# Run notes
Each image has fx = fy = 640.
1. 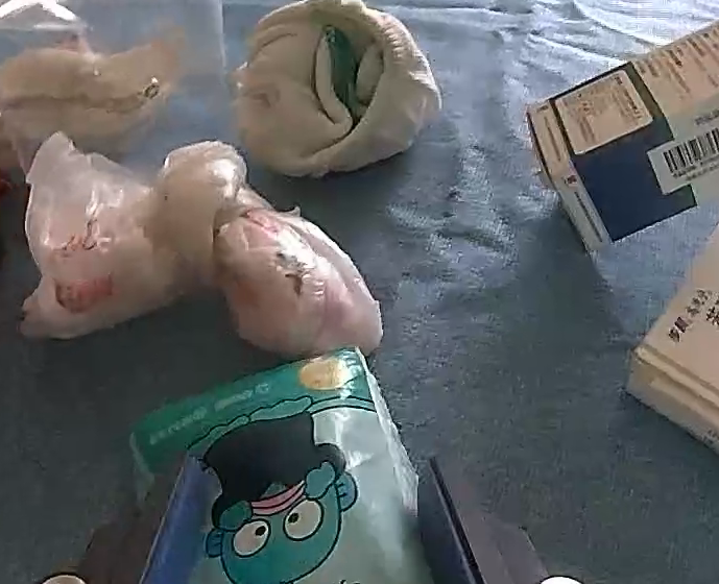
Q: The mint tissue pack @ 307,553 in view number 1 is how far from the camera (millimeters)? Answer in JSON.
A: {"value_mm": 102}
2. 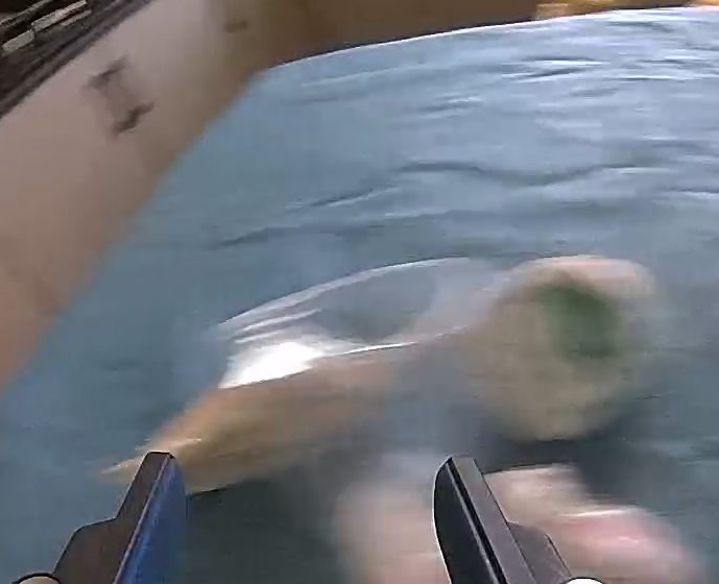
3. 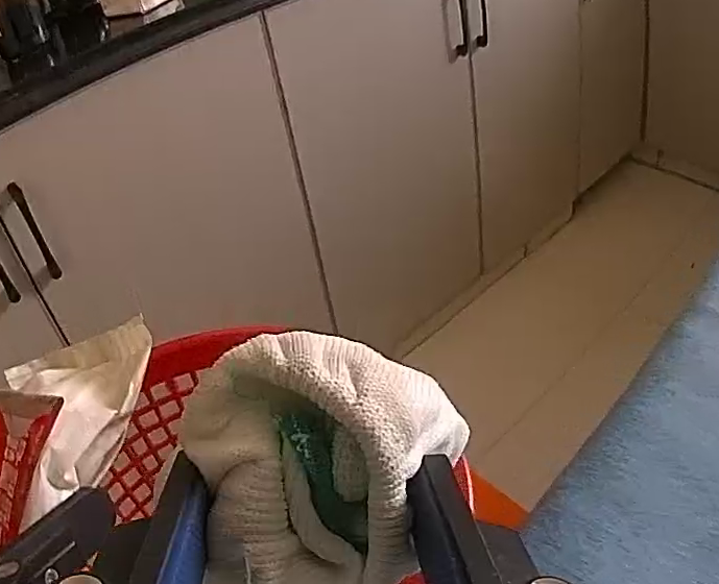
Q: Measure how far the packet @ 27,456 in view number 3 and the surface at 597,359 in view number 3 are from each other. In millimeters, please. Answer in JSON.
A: {"value_mm": 1185}
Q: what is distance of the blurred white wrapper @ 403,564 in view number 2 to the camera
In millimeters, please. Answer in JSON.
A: {"value_mm": 162}
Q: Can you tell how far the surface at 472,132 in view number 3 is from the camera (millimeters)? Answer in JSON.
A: {"value_mm": 1118}
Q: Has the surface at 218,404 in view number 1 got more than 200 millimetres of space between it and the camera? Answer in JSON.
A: {"value": false}
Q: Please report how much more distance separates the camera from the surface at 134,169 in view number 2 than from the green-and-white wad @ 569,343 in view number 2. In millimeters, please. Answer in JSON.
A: {"value_mm": 999}
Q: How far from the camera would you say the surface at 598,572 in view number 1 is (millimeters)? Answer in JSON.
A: {"value_mm": 121}
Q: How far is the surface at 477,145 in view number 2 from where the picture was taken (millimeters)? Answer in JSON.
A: {"value_mm": 378}
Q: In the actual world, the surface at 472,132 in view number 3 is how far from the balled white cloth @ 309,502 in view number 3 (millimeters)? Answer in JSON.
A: {"value_mm": 1081}
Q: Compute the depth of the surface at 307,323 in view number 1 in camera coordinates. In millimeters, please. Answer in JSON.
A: {"value_mm": 142}
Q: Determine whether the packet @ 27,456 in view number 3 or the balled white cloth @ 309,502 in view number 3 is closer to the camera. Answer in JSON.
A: {"value": "balled white cloth"}
